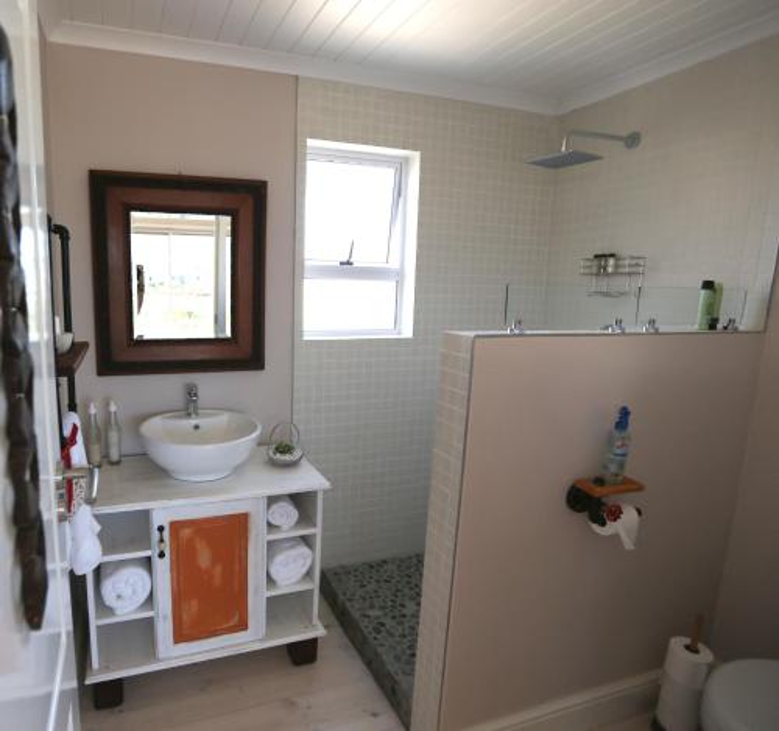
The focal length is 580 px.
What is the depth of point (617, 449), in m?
1.80
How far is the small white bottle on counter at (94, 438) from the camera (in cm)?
225.8
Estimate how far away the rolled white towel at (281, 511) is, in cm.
227.7
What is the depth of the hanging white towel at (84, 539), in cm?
172.6
